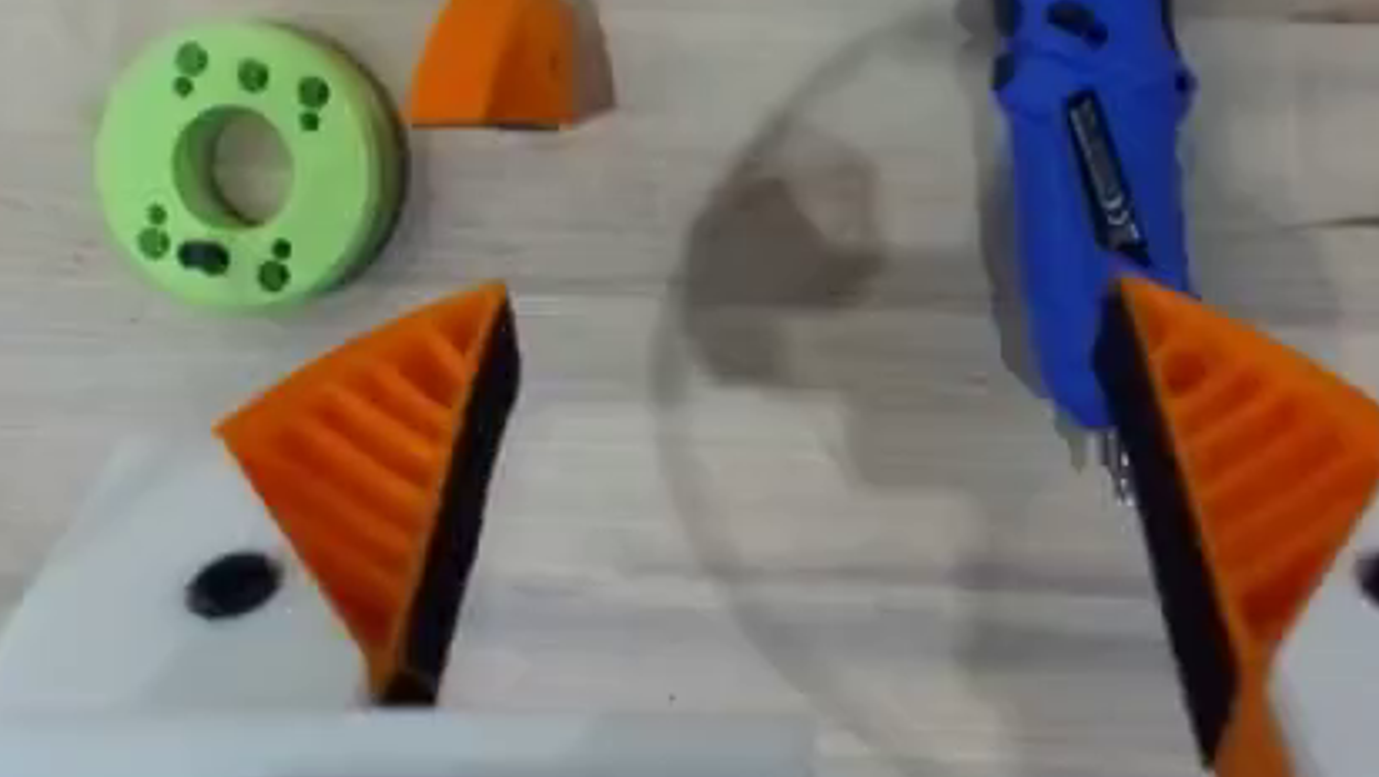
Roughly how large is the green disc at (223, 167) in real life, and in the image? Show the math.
Actual span ~ 9.1 cm
Endpoints: (98, 167), (403, 167)
Apparent span = 403 - 98 = 305 px
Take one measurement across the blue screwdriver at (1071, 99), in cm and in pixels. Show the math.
Actual span ~ 5.4 cm
Endpoints: (1000, 110), (1193, 83)
Apparent span = sqrt((1193 - 1000)**2 + (110 - 83)**2) = 195 px
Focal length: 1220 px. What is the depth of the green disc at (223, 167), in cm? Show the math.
Distance = focal length * actual span / apparent span = 1220 * 9.1 / 305 = 36.4 cm
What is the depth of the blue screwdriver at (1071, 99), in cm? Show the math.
Distance = focal length * actual span / apparent span = 1220 * 5.4 / 195 = 33.8 cm
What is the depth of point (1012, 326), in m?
0.379
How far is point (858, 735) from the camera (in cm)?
39.5
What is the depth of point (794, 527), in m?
0.390
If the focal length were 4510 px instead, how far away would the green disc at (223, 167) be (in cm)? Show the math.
Distance = focal length * actual span / apparent span = 4510 * 9.1 / 305 = 134.6 cm
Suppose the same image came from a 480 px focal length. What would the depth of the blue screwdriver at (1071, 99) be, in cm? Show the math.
Distance = focal length * actual span / apparent span = 480 * 5.4 / 195 = 13.3 cm
